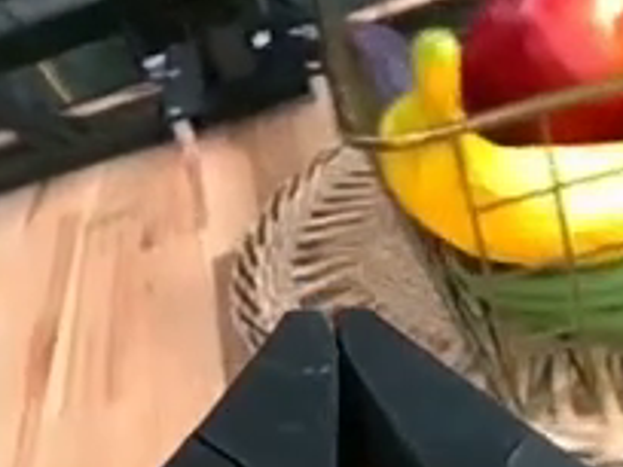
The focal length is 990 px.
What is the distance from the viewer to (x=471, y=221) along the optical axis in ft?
1.052

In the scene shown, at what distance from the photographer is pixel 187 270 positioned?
1.781 ft

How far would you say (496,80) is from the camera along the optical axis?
1.300 feet

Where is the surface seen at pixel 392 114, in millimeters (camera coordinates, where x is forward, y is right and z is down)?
(304, 24, -37)

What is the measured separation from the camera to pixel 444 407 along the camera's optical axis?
0.081 m

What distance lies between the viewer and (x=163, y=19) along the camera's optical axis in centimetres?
75.4

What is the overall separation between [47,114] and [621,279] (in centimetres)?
51.4

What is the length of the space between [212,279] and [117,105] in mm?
308

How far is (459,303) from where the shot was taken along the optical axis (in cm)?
40.0

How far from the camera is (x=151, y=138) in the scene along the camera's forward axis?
0.742 metres

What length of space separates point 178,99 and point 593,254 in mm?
460

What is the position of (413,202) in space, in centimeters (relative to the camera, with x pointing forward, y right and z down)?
(31.8, 3.2, -1.0)

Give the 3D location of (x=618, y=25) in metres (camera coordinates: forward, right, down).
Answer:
(0.379, 0.116, -0.080)

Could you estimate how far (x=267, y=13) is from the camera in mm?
741

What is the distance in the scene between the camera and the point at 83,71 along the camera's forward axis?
109.8 centimetres
